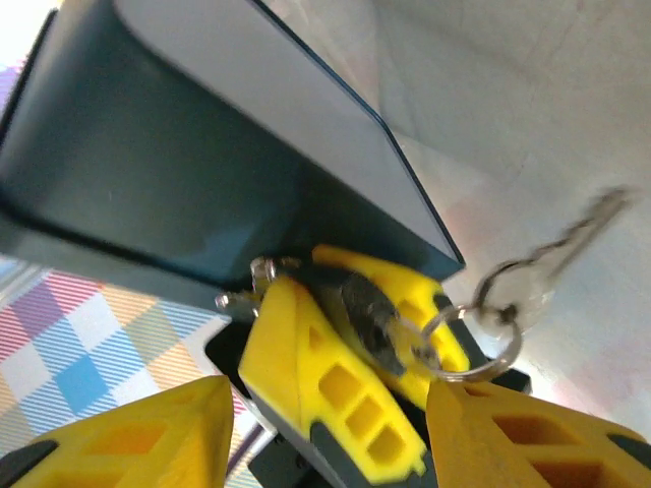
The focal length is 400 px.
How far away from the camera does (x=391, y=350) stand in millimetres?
101

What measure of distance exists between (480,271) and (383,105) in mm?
133

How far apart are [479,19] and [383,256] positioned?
0.246 feet

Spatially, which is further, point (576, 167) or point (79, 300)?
point (79, 300)

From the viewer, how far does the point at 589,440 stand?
6.1 cm

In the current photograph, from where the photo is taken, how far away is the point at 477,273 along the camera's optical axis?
0.949ft

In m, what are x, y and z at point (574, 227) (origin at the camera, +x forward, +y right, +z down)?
(0.136, 0.087, -0.006)

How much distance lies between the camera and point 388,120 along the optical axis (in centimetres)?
24.9

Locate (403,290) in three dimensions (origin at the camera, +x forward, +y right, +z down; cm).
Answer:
(11.5, 2.4, 1.3)

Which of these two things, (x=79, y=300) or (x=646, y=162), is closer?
(x=646, y=162)

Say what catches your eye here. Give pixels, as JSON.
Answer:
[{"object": "key ring", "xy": [493, 341]}]

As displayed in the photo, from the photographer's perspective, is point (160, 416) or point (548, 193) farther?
point (548, 193)

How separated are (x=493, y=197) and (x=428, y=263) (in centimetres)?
6.1

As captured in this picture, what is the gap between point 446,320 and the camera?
0.392ft

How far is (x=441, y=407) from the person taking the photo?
0.080 m

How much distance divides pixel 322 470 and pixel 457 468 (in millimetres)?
49

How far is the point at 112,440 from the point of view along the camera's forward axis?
2.70 inches

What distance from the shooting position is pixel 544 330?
0.234 meters
